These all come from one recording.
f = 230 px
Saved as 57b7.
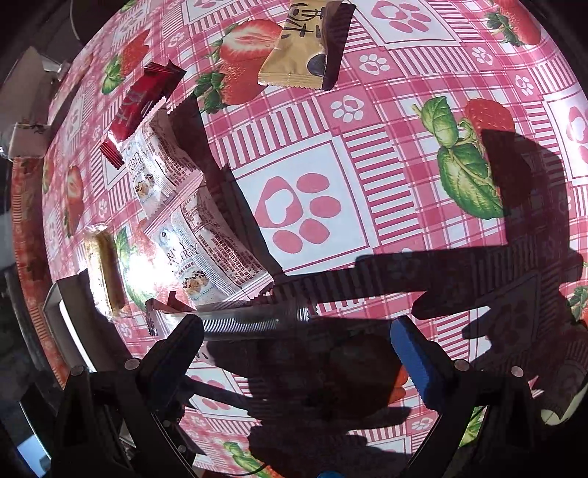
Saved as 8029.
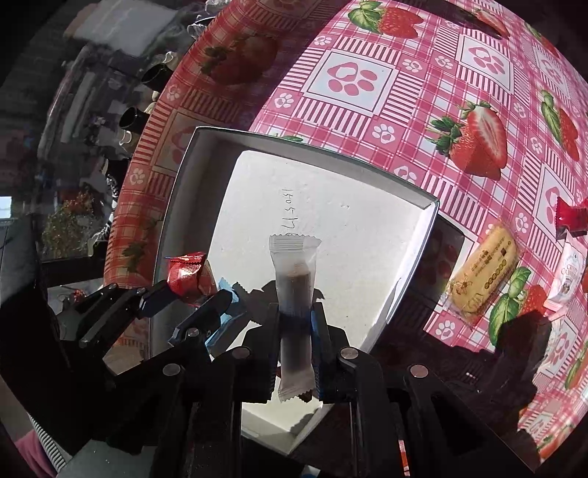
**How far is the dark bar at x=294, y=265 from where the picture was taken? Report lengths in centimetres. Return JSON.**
{"value_cm": 11.1}

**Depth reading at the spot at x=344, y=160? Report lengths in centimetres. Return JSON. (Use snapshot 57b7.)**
{"value_cm": 13.3}

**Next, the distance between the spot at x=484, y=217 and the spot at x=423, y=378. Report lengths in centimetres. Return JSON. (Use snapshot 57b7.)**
{"value_cm": 11.9}

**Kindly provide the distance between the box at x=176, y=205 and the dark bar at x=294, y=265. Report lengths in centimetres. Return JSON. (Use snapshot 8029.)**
{"value_cm": 14.9}

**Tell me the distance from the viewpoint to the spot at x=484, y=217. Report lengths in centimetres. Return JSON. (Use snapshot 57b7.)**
{"value_cm": 11.6}

